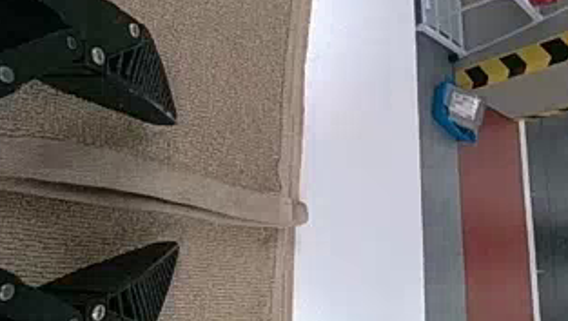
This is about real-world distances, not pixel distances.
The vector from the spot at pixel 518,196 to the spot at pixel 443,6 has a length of 1319 mm.
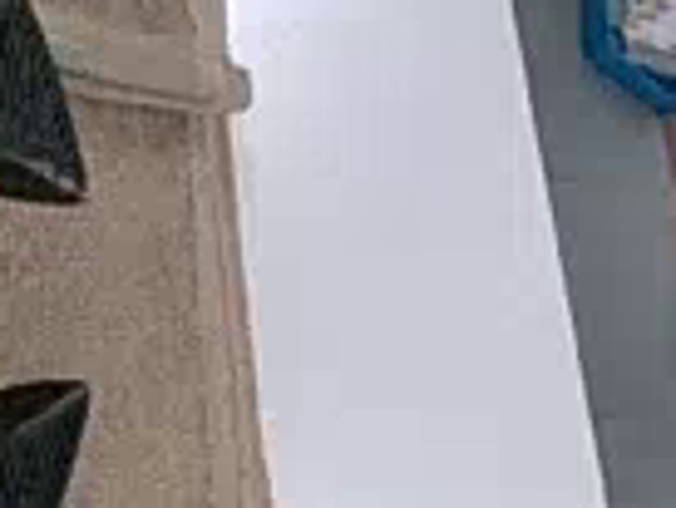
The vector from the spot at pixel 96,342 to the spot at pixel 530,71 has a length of 1709 mm.
